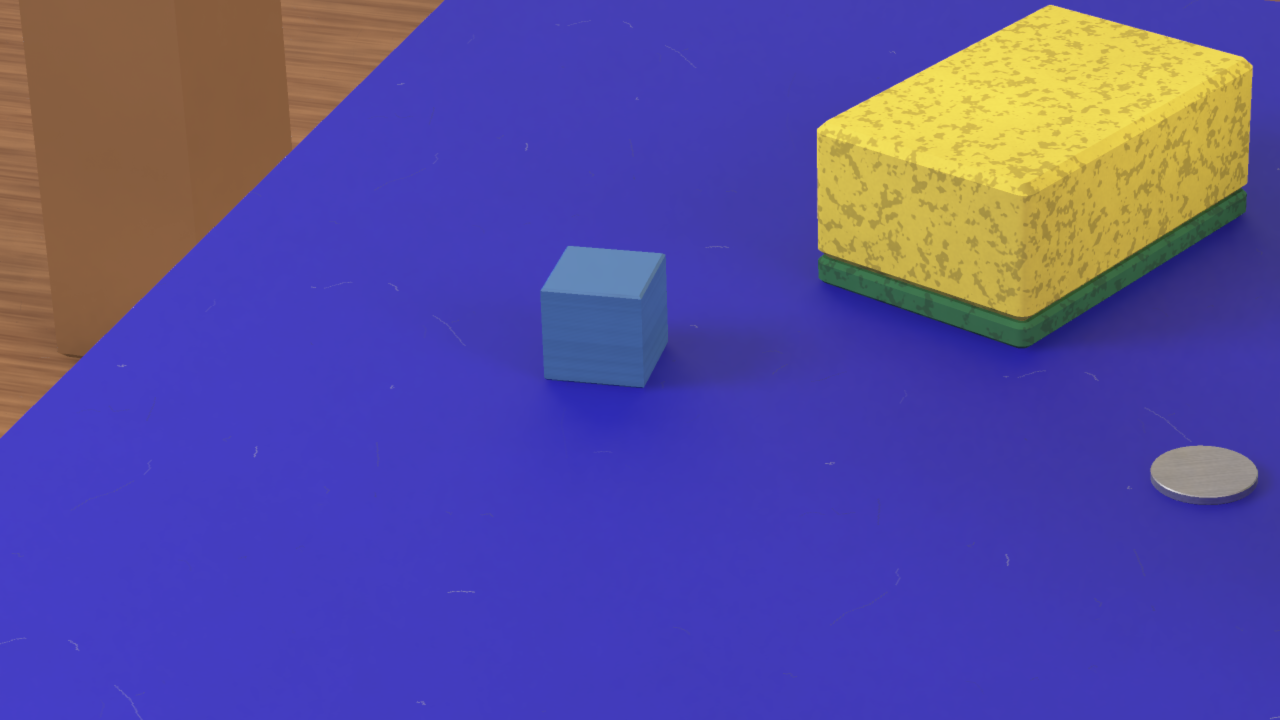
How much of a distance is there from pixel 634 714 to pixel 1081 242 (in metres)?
0.18

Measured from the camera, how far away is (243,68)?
2194 mm

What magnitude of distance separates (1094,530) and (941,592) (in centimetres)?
3.8

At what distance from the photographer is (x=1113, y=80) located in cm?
84.4

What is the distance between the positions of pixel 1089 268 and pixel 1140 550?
10.2cm

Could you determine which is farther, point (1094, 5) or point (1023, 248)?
point (1094, 5)

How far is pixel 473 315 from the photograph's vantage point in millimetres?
837

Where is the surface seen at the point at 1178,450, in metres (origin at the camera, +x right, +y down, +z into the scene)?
(0.107, 0.018, 0.769)

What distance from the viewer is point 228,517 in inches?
29.94

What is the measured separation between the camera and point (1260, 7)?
3.211 ft

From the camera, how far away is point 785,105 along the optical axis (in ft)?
3.06

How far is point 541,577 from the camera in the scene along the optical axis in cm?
73.6

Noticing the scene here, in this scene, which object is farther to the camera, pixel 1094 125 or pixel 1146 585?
pixel 1094 125

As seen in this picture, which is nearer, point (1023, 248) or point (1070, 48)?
point (1023, 248)

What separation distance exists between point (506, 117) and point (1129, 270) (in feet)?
0.56

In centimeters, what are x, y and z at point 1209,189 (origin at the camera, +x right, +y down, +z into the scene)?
(12.6, -3.8, 85.3)

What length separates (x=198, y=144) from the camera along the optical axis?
2.15 m
